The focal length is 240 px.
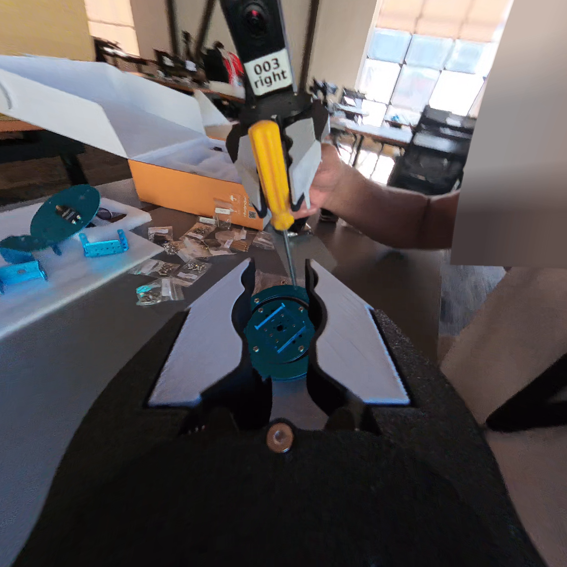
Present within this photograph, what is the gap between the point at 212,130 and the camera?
2.635 metres

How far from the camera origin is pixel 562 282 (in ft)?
0.692

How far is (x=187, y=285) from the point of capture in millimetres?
349

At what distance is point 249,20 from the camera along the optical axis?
185 mm

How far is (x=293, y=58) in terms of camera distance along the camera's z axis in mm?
4847

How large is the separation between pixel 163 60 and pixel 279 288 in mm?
6316

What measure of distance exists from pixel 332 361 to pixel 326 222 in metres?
0.543

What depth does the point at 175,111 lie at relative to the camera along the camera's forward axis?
69.2cm

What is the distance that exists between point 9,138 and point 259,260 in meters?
1.212

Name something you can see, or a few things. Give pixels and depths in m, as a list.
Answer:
- round blue disc assembly (280, 332): 0.274 m
- white foam sheet (132, 236): 0.415 m
- screwdriver (270, 172): 0.147 m
- dark table (383, 291): 0.410 m

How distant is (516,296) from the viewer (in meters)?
0.186

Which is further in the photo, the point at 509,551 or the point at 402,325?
the point at 402,325

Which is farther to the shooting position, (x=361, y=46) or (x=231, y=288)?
(x=361, y=46)

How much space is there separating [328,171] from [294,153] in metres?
0.099

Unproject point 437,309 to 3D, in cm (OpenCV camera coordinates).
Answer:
(25.8, 4.4, 39.7)

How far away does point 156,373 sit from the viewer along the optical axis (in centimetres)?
6.9

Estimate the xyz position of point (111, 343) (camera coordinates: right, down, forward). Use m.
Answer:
(-0.193, 0.067, 0.266)

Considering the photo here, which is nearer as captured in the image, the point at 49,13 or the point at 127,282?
the point at 127,282
